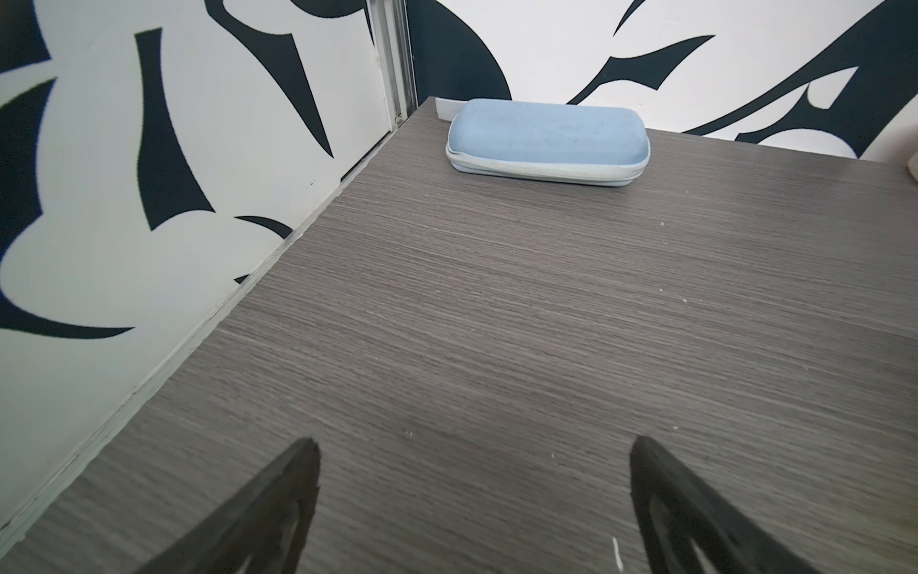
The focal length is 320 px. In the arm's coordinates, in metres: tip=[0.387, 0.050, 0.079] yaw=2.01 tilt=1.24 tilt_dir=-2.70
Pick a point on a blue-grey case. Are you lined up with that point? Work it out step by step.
Blue-grey case: at (546, 137)
Where the gripper would land, going straight down: (461, 514)
Gap right in the picture ≈ 0.073 m
Gap up in the picture ≈ 0.244 m
Picture right, in the arm's axes = (cos(yaw), sin(yaw)) = (cos(2.01), sin(2.01)) = (-0.425, 0.905)
Picture up, in the arm's axes = (-sin(yaw), cos(yaw)) = (-0.905, -0.425)
Move = gap right * picture right + gap up * picture up = 0.073 * (-0.425, 0.905) + 0.244 * (-0.905, -0.425) = (-0.252, -0.038) m
Goal = tip + move = (0.387, 0.050) + (-0.252, -0.038) = (0.135, 0.012) m
Length of the move = sqrt((-0.252)^2 + (-0.038)^2) = 0.255 m
Lined up (within 0.02 m)? 0.255 >= 0.02, so no
